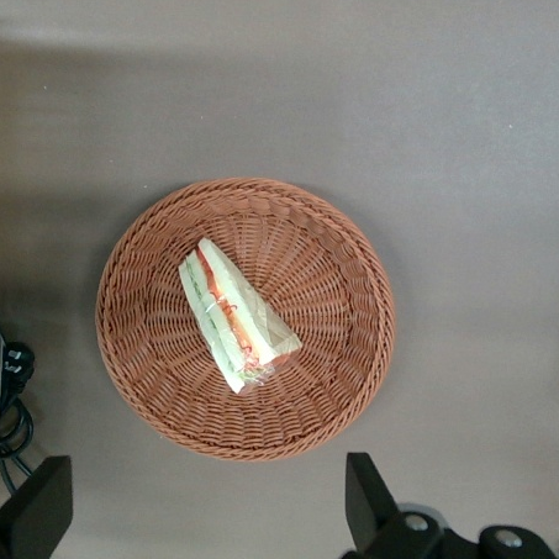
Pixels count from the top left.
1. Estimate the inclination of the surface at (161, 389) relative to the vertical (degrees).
about 33 deg
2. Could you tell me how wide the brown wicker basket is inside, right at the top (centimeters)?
about 27.2 cm
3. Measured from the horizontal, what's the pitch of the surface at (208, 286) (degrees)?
about 49 deg
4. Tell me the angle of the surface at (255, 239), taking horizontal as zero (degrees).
about 6 deg
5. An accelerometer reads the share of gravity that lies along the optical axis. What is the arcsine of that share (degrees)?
about 76 deg
